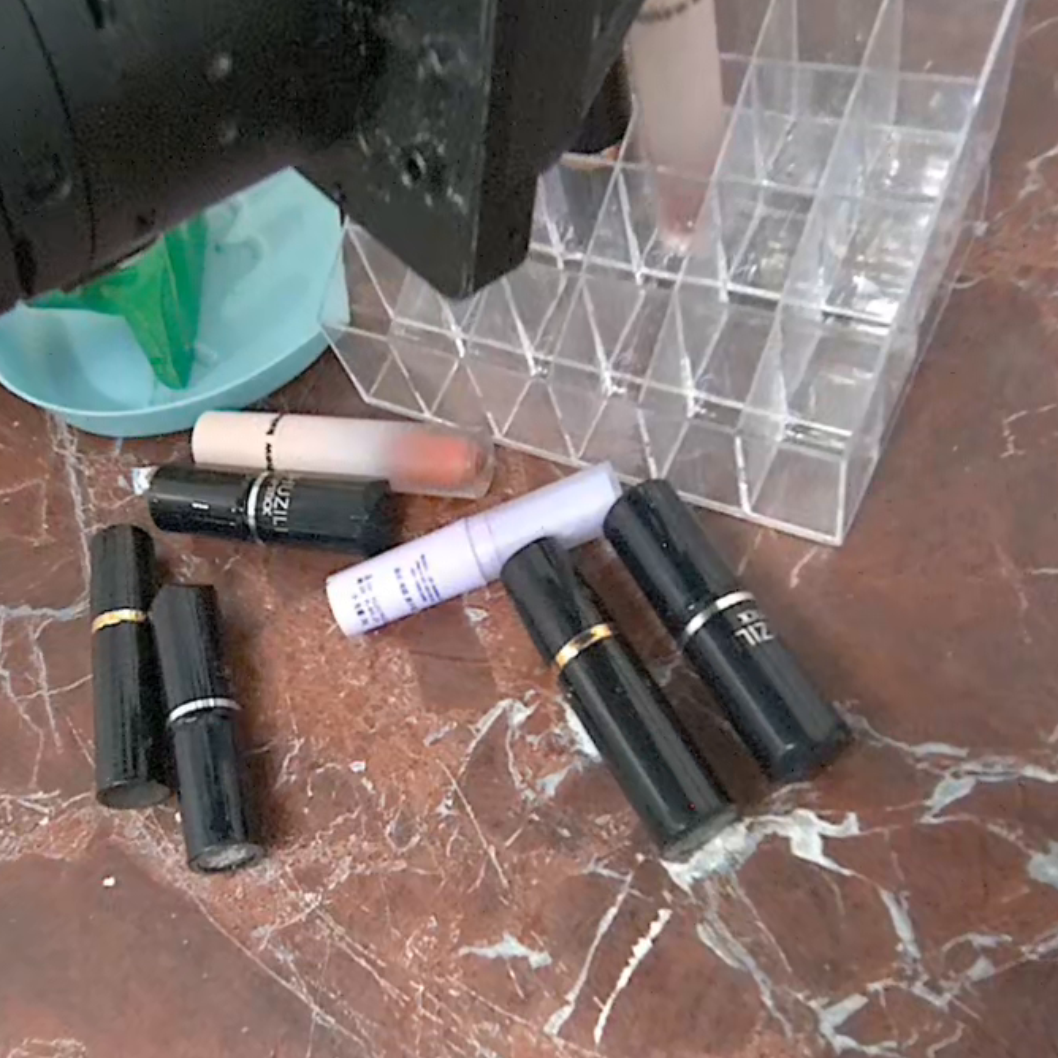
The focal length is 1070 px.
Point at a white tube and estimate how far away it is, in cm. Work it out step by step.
Position in the image: (445, 563)
Endpoints: (332, 611), (620, 490)
Apparent size = √((620 − 332)² + (611 − 490)²) = 312 px
True size ≈ 8.0 cm
Depth = focal length × true size / apparent size = 1070 × 8.0 / 312 = 27.4 cm
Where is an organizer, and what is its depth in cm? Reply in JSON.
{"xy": [677, 339], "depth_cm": 28.4}
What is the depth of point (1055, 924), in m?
0.22
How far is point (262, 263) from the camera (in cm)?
36.3
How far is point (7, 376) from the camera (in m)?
0.35
